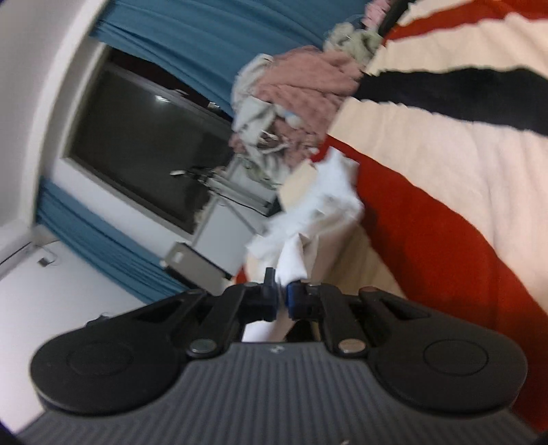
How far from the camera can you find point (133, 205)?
1.795 m

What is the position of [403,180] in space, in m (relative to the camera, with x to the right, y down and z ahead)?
(0.161, -0.042, 0.298)

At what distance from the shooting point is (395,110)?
393mm

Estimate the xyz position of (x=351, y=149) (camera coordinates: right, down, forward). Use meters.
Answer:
(0.146, -0.128, 0.478)

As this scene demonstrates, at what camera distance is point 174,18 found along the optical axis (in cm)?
126.8

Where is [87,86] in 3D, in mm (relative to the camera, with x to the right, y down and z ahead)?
(-1550, -1035, 1420)

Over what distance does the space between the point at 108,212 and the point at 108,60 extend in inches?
50.48

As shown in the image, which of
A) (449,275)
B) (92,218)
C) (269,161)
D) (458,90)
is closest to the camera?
(449,275)

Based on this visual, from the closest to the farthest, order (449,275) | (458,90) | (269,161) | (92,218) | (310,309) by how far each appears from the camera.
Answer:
1. (310,309)
2. (449,275)
3. (458,90)
4. (269,161)
5. (92,218)

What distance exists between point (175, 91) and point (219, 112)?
0.387 meters

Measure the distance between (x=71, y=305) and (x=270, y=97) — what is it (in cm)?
193.3

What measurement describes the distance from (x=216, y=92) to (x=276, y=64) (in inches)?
19.98

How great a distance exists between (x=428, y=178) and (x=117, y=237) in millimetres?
2129

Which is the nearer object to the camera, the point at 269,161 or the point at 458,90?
the point at 458,90

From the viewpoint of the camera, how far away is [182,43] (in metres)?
1.336

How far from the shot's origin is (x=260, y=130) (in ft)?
3.856

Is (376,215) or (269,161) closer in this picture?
(376,215)

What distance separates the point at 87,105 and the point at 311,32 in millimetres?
1855

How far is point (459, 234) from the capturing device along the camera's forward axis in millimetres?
188

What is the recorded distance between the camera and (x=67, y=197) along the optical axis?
1.575 m

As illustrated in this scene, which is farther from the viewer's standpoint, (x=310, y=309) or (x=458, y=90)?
(x=458, y=90)

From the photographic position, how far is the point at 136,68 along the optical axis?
4.956 ft

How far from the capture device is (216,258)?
6.374 ft
